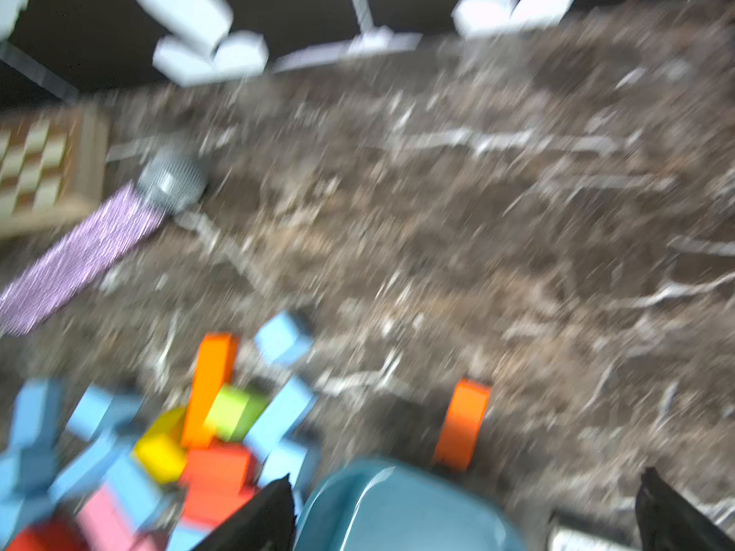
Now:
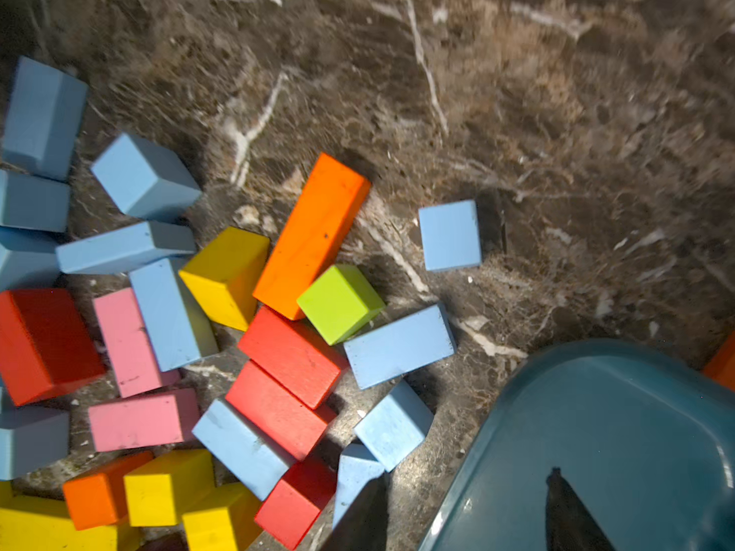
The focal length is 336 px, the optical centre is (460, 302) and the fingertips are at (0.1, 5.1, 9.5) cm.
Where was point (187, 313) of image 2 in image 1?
[142, 482]
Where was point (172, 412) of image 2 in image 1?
out of view
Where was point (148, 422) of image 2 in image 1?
out of view
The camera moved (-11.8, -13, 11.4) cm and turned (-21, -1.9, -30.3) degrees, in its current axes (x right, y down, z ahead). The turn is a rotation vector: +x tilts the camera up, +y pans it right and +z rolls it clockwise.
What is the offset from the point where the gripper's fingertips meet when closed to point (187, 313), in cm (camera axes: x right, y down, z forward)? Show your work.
Same point in image 1: (142, 482)
Lens distortion: small, but non-square pixels can throw off triangulation
Depth by eye ≈ 20.3 cm
Right of the camera = (x - centre x) × depth / focal length = (187 - 460) × 20.3 / 336 = -16.5 cm
Down from the camera = (y - centre y) × depth / focal length = (313 - 302) × 20.3 / 336 = 0.7 cm
From the fingertips = (right, down, depth) - fingertips = (-16.5, 0.7, 20.3) - (0.1, 5.1, 9.5) = (-16.6, -4.4, 10.8) cm
Between the fingers? no
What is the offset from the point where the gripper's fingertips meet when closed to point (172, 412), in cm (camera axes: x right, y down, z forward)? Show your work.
Same point in image 1: out of view, so can't triangulate
Depth by eye ≈ 20.7 cm
Right of the camera ≈ -17.8 cm
Down from the camera ≈ 6.3 cm
From the fingertips = (right, down, depth) - fingertips = (-17.8, 6.3, 20.7) - (0.1, 5.1, 9.5) = (-17.9, 1.2, 11.2) cm
Between the fingers? no
